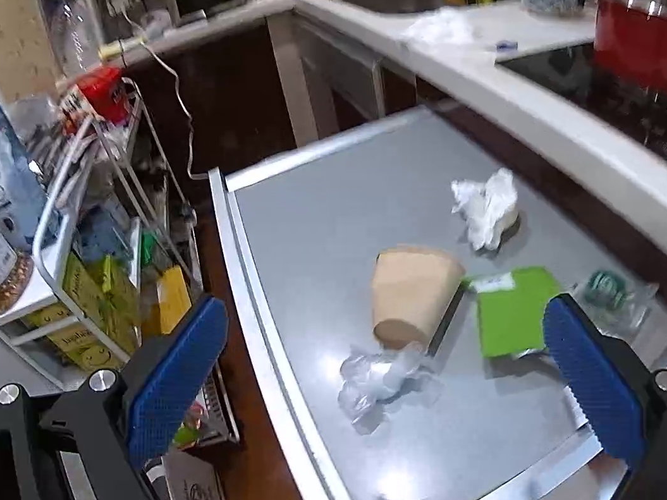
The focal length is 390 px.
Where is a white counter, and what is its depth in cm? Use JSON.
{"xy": [609, 136], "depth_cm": 35.0}
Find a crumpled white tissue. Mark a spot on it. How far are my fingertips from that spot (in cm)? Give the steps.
Where the fingertips would meet: at (381, 295), depth ≈ 13.1 cm
Crumpled white tissue: at (485, 206), depth ≈ 42.1 cm
Ahead = object depth − fingertip depth = 42.1 − 13.1 = 29.0 cm
Right of the fingertips ≈ 11.5 cm
Down from the fingertips ≈ -2.2 cm
Total distance = √(ahead² + right² + down²) = √(29.0² + 11.5² + (-2.2)²) = 31.3 cm
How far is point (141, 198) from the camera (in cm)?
88.2
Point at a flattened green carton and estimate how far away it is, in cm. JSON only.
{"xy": [517, 310], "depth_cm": 30.9}
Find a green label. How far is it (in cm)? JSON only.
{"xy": [609, 288], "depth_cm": 31.1}
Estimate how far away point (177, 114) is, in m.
1.255
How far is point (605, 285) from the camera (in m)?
0.315
